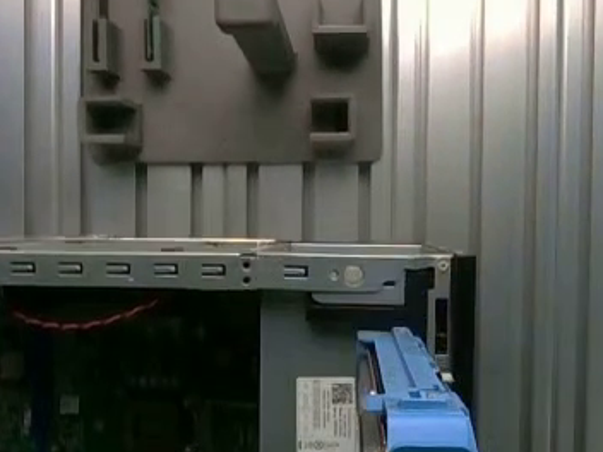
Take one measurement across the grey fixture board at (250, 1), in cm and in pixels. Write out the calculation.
Actual size ≈ 20.3 cm
Opposite edges: (83, 3), (380, 0)
Size in the image = sqrt((380 - 83)^2 + (3 - 0)^2) = 297 px
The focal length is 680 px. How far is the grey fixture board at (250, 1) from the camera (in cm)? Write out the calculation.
Depth = focal length * actual size / size in the image = 680 * 20.3 / 297 = 46.5 cm
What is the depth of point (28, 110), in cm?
47.6
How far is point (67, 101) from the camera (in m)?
0.477
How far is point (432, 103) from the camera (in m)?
0.478
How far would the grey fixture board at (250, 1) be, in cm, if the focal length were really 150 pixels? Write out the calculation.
Depth = focal length * actual size / size in the image = 150 * 20.3 / 297 = 10.3 cm
